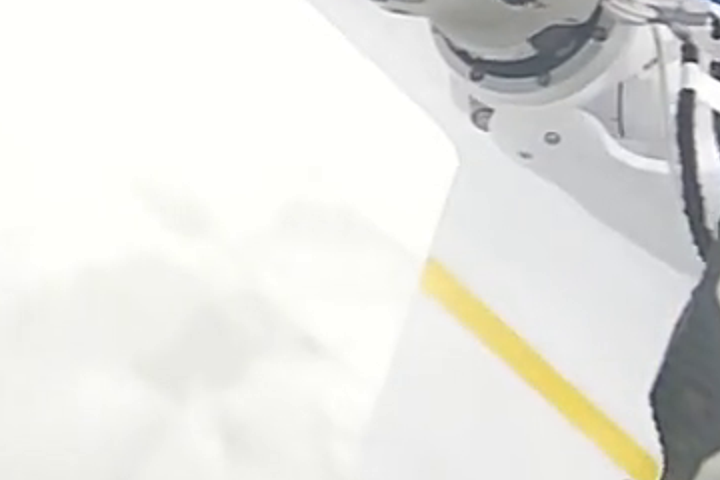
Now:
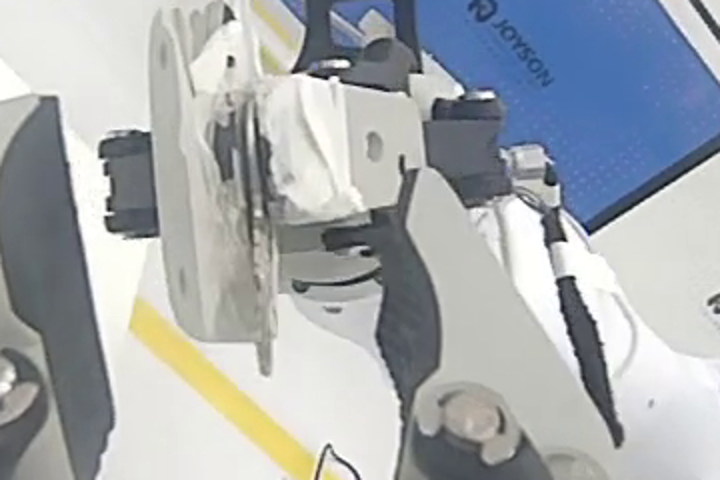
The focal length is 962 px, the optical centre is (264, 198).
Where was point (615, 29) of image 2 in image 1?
out of view
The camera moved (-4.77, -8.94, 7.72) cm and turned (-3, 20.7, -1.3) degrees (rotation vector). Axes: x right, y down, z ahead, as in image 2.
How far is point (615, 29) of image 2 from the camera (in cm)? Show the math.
Match in image 1: out of view, so can't triangulate
Depth: about 306.9 cm
